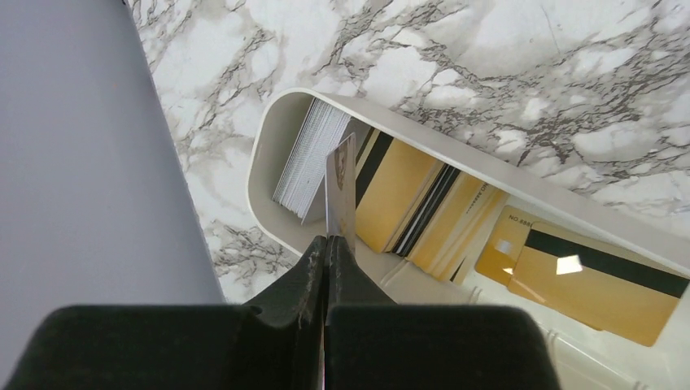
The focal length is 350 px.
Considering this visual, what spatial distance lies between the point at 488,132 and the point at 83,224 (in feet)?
1.243

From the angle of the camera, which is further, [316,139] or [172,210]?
[172,210]

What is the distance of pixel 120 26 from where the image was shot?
0.411 m

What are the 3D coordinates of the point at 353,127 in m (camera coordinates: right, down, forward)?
(0.003, -0.046, 0.227)

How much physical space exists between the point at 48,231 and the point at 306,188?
0.261 meters

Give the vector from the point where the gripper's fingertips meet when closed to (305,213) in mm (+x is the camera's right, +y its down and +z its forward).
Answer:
(-23, -9, 100)

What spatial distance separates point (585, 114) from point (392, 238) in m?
0.144

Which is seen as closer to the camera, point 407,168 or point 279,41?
point 407,168

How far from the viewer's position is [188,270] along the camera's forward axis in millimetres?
421

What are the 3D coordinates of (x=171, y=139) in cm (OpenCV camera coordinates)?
(-20.7, -7.0, 40.9)

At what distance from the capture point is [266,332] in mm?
41

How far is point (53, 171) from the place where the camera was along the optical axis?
333 mm

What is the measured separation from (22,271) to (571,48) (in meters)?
0.450

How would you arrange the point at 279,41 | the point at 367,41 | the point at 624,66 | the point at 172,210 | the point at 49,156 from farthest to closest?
the point at 172,210
the point at 49,156
the point at 279,41
the point at 367,41
the point at 624,66

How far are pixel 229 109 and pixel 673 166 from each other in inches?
13.41

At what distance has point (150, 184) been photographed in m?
0.408

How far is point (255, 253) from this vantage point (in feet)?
1.192

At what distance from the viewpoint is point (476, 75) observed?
9.19 inches

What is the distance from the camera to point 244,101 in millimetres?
332

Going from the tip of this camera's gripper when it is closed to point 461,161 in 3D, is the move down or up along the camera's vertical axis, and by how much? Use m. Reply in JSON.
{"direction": "up", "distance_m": 0.038}

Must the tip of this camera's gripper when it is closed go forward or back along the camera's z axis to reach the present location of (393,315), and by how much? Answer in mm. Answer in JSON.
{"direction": "back", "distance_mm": 116}

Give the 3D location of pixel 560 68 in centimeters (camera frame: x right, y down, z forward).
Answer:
(12.8, -7.9, 21.1)

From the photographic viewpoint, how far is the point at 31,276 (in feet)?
0.998

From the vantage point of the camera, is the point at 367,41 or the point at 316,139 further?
the point at 367,41

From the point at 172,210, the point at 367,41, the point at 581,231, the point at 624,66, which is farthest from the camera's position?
the point at 172,210

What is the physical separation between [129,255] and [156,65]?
0.681ft

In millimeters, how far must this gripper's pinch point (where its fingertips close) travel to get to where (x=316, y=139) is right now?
104
